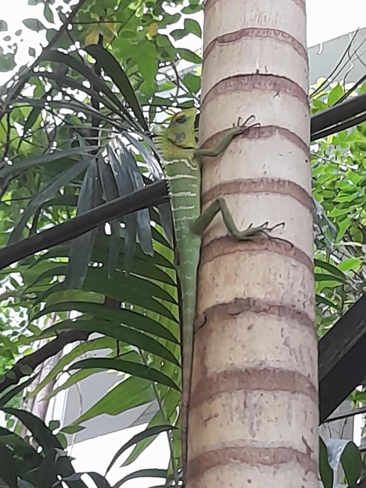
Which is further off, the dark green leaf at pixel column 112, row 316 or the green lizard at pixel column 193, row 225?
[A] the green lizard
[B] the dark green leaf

[B] the dark green leaf

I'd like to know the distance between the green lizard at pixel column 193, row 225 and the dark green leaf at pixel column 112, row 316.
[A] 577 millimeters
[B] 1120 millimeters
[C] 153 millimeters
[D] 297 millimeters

[D] 297 millimeters

